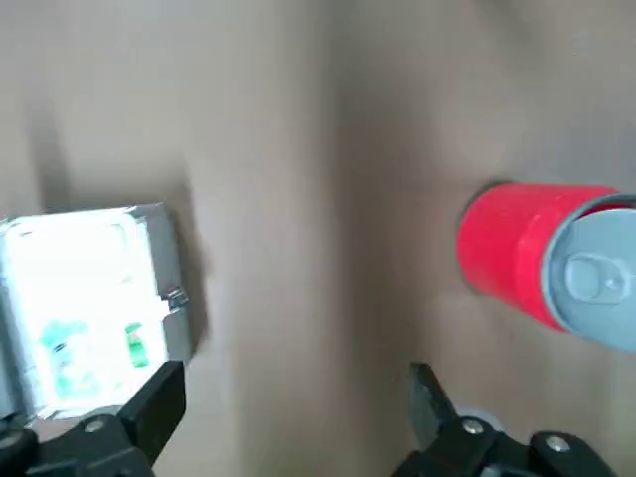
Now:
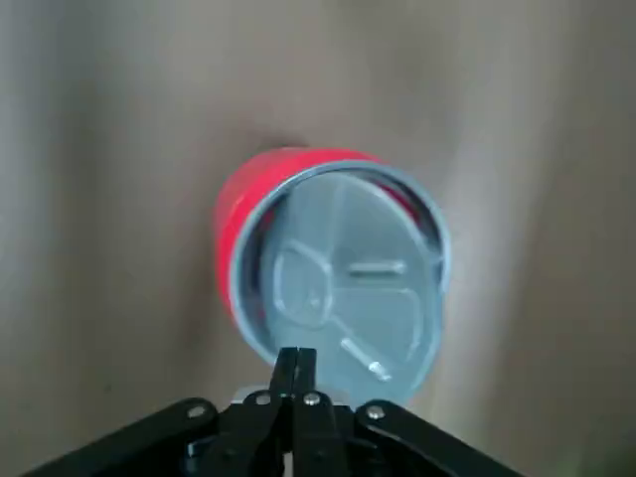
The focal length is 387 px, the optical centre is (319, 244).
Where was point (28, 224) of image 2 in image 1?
[343, 274]
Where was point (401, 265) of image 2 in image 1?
out of view
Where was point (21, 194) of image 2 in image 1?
[337, 256]
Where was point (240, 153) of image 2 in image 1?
[468, 196]
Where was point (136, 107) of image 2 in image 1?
[398, 183]
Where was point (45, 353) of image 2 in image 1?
[360, 359]
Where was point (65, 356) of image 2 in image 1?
[372, 359]
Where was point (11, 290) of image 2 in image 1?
[337, 320]
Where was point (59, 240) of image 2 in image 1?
[361, 282]
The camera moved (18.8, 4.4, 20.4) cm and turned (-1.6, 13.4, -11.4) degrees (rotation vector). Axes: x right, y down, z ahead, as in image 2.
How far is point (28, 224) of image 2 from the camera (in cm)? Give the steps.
Same point in image 1: (343, 274)
Lens distortion: small
With the camera's turn undone = (343, 274) rotated by (1.6, -13.4, 11.4) degrees = (247, 259)
Disparity in x = 247 - 28 = 219 px
Pixels from centre = 247 - 319 = -72 px
Depth = (focal length * move right - pixels from centre * move ahead) / disparity = (387 * 18.8 - (-72) * 20.4) / 219 = (7275.6 - (-1468.8)) / 219 = 8744.4 / 219 = 39.9 cm
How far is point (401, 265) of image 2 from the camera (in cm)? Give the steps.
Same point in image 1: out of view, so can't triangulate
Depth ~ 18.5 cm
